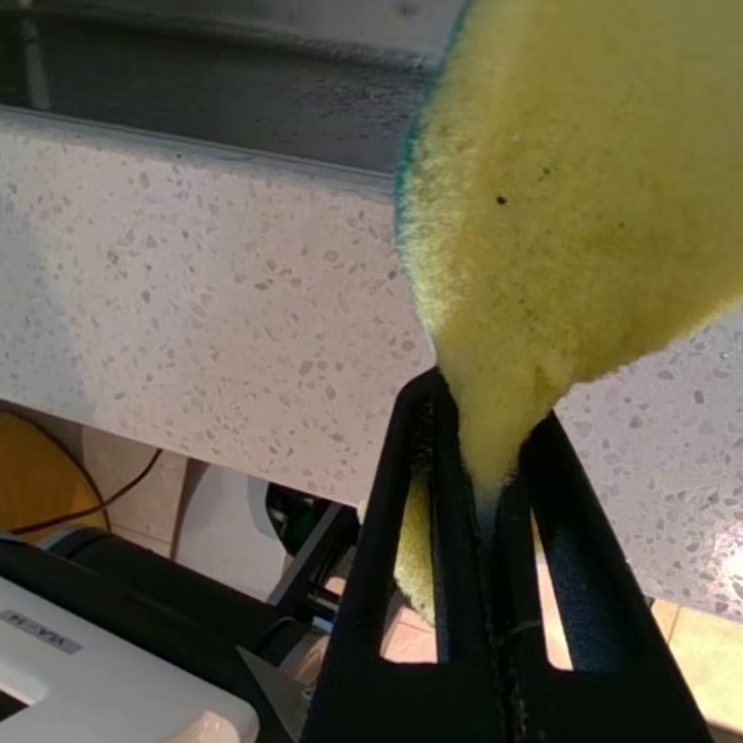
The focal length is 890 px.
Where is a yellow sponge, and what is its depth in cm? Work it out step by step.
Pixel: (630, 171)
Endpoints: (456, 34), (685, 332)
Apparent size = √((685 − 456)² + (332 − 34)²) = 376 px
Real size ≈ 4.4 cm
Depth = focal length × real size ÷ apparent size = 890 × 4.4 ÷ 376 = 10.4 cm
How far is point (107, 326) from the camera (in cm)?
30.5
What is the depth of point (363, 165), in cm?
26.6
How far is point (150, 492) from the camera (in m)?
1.46
